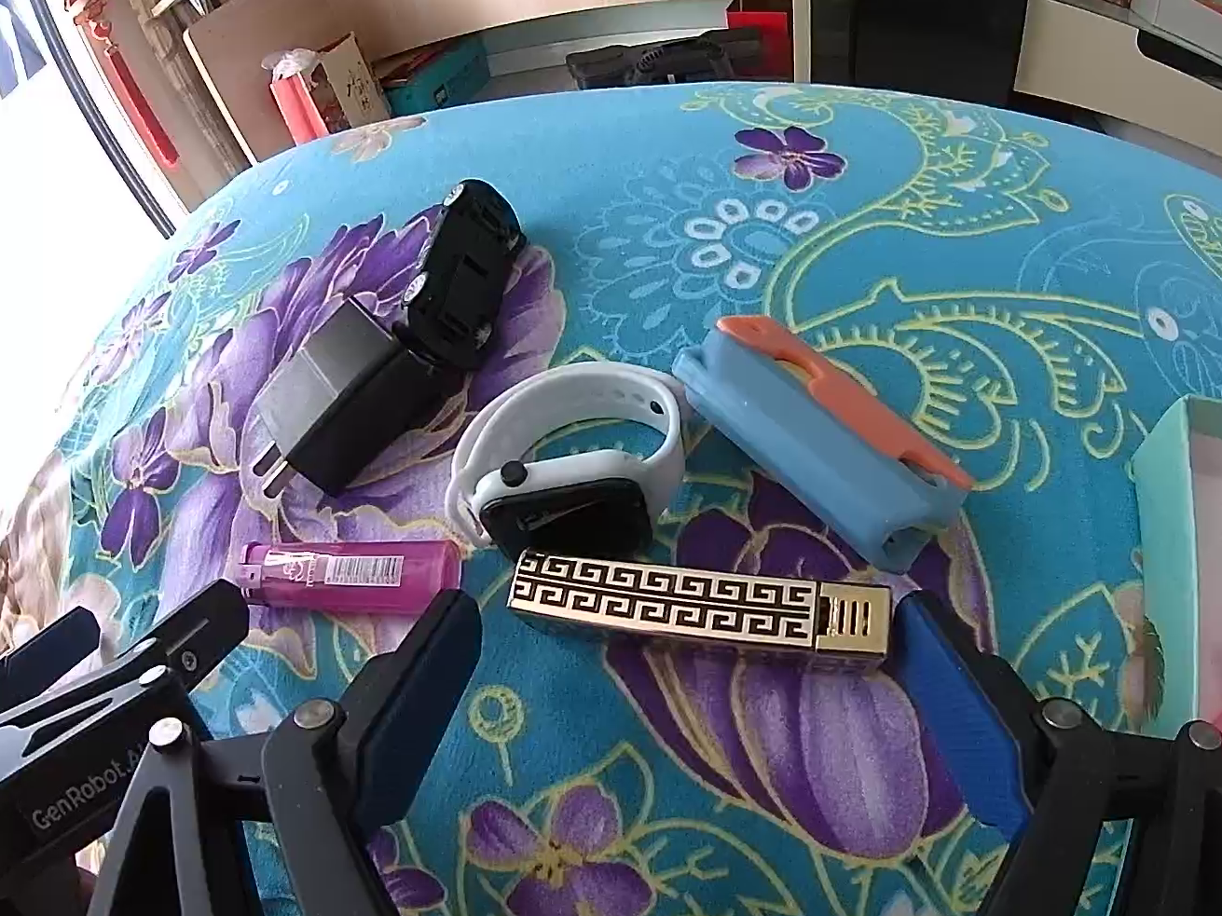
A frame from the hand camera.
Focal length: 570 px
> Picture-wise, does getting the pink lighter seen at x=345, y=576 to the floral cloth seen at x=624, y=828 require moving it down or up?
down
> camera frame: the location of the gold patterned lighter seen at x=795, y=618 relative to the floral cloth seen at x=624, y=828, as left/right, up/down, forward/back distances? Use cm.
right 3.5, up 4.9 and forward 0.6
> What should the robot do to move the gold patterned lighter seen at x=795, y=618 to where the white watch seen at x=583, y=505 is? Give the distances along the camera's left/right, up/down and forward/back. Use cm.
left 4.3, up 2.2 and forward 1.0
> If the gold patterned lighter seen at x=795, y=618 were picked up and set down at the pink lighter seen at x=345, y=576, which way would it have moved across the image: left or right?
left
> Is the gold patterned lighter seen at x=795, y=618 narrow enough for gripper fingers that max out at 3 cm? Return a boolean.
true
